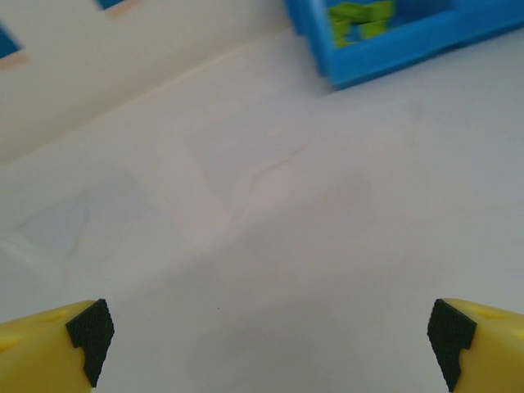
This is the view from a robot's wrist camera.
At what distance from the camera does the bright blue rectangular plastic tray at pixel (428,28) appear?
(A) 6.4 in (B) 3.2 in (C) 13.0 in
(C) 13.0 in

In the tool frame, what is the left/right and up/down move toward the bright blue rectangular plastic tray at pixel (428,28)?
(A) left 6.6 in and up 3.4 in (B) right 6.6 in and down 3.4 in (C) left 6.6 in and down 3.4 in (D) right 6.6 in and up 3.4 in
(D) right 6.6 in and up 3.4 in

